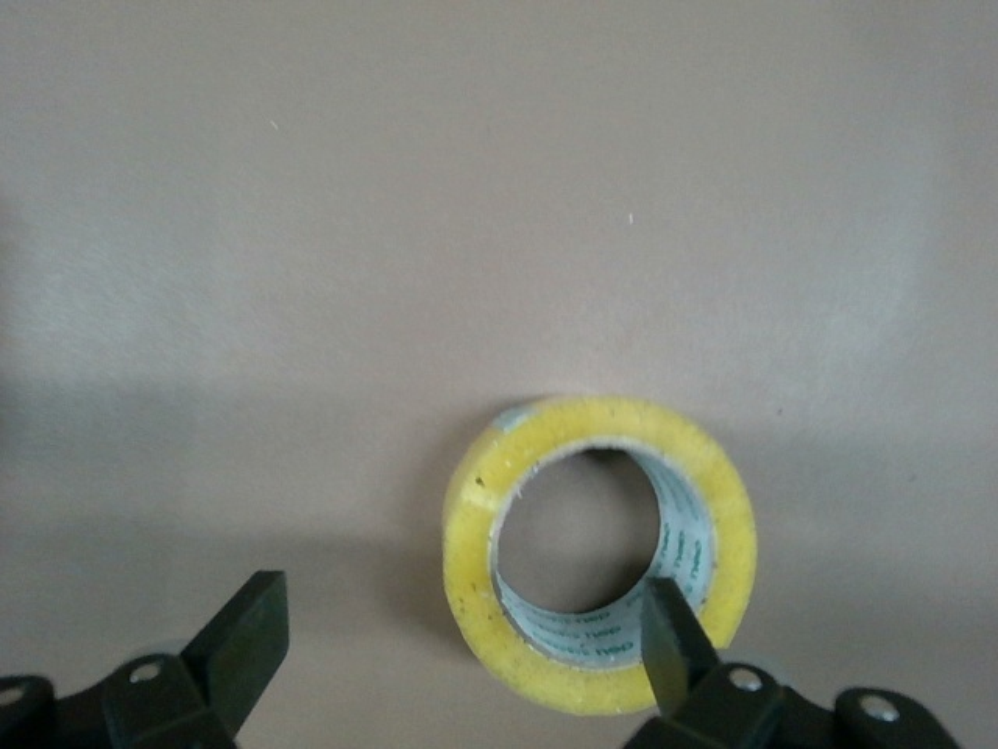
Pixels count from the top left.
Determine the axial distance between the fingertips and the tape near x=515, y=654. Measure in m. Tell me briefly.
Answer:
That'd be 0.04 metres.
Check whether the tape near x=515, y=654 lies right of the TCP. (Y/N)
Answer:
Y.
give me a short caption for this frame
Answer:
Yellow tape roll by gripper jaws
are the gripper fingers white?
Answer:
No, they're black
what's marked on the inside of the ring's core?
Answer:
Repeated green lettering
